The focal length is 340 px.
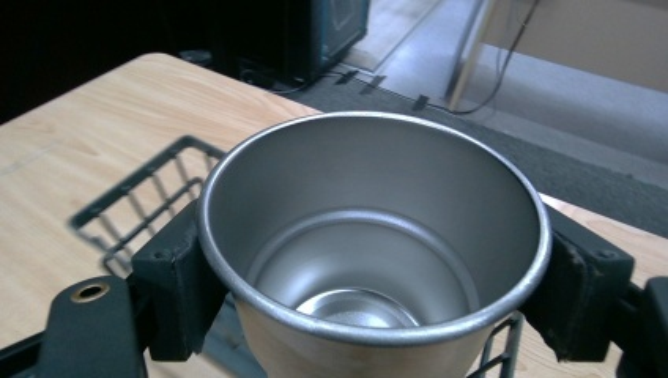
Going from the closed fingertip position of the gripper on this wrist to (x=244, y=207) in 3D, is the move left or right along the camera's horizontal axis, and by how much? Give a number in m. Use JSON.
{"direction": "left", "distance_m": 0.032}

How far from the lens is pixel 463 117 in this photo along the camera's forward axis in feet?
5.112

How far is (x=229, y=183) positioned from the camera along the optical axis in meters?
0.081

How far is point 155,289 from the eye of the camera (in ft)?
0.210

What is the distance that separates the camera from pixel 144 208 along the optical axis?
31.9 cm

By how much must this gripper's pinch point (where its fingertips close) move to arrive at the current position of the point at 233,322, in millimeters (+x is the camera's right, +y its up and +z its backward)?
(-77, -86, -123)

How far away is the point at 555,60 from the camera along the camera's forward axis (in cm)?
126.9

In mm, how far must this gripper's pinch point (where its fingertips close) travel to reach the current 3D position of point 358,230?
8

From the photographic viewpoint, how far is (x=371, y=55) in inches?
74.16

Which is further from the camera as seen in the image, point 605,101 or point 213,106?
point 605,101

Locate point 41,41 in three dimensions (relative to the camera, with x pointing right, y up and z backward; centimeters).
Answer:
(-75.9, 38.3, -88.6)

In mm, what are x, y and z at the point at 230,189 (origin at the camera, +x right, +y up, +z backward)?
(-25, 0, -82)

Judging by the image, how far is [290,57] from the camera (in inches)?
57.26

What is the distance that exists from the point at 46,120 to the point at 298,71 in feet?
3.952

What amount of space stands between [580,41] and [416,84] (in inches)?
27.26

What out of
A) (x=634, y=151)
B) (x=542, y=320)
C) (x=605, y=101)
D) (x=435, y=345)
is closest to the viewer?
(x=435, y=345)

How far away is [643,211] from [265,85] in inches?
61.86

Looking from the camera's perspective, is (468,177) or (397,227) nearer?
(468,177)

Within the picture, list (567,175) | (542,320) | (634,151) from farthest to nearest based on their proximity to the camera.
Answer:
(634,151) > (567,175) > (542,320)

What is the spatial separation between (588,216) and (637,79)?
128.1 centimetres

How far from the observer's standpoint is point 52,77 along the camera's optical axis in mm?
937

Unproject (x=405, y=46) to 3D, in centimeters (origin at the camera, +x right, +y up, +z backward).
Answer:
(42.0, 82.7, -198.7)

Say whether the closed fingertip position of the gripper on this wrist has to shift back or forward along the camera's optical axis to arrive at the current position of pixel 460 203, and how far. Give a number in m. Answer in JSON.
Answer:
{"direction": "back", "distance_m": 0.018}

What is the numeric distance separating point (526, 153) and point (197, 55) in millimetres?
1443

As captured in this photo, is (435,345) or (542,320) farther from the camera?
(542,320)

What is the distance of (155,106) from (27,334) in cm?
27.4

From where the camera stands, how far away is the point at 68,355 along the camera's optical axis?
4.8 centimetres
